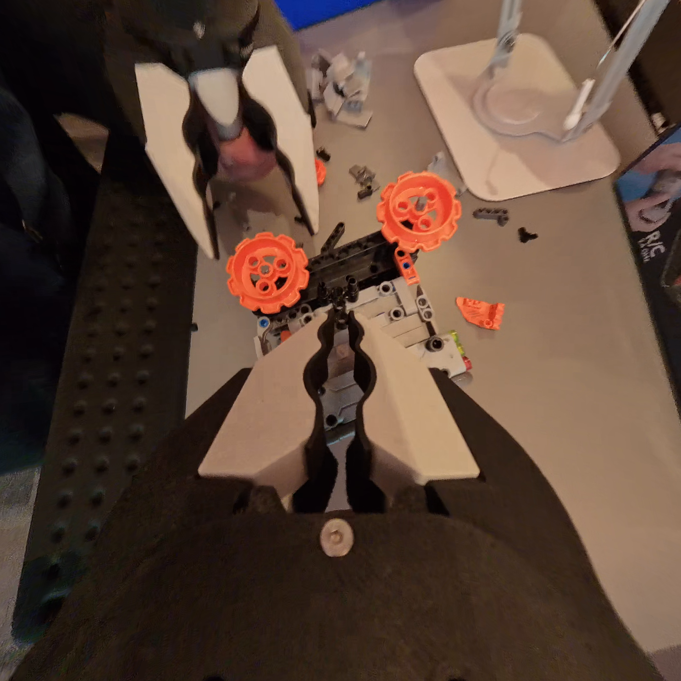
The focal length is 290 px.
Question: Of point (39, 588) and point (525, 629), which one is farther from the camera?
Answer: Point (39, 588).

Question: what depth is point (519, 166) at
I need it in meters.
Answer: 0.303 metres.

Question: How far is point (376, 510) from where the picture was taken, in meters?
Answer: 0.220 metres.

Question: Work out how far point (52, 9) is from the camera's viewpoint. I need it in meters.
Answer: 0.215 metres.

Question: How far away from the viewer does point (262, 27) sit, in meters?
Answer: 0.159 metres.

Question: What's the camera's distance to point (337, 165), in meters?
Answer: 0.312 metres.

